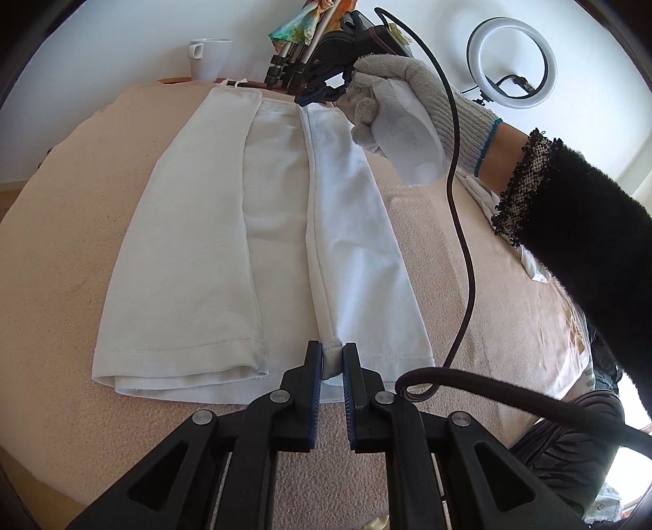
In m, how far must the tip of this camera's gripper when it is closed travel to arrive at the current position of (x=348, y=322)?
0.02

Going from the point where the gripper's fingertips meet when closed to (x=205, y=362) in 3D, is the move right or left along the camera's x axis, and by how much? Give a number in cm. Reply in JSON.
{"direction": "left", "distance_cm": 6.2}

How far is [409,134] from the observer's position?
15.4 centimetres

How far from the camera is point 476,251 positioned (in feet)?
0.95

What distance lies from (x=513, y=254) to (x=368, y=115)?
1.221 feet

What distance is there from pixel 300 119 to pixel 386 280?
0.874ft

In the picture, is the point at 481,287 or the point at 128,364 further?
the point at 481,287

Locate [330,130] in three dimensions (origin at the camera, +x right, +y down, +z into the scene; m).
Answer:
(0.001, -0.207, 0.299)

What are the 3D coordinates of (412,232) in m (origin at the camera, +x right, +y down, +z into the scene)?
(0.085, -0.051, 0.247)

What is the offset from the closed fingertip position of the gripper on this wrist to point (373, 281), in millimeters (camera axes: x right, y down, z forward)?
(31, -34, 47)

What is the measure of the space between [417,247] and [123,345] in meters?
0.25

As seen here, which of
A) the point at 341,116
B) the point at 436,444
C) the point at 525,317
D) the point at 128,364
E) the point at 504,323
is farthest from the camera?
the point at 341,116

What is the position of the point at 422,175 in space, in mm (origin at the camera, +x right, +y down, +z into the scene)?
(72, -81, 173)

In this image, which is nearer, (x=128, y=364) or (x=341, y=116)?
(x=128, y=364)

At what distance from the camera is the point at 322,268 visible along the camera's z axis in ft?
0.54

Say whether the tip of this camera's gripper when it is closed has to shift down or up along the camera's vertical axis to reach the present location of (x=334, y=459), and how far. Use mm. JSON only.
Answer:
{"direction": "down", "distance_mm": 61}

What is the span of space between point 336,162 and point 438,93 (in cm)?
14.2

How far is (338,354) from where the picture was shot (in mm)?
119

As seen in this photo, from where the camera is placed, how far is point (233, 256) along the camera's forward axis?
147mm

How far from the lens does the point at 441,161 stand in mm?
156

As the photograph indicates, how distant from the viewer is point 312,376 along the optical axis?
0.09 m

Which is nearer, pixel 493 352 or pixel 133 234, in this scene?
pixel 133 234

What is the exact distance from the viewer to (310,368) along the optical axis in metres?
0.09

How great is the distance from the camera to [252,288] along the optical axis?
141mm

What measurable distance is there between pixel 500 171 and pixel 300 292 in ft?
0.54

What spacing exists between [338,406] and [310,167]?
8.31 inches

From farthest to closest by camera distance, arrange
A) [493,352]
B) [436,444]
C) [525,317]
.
[525,317] > [493,352] > [436,444]
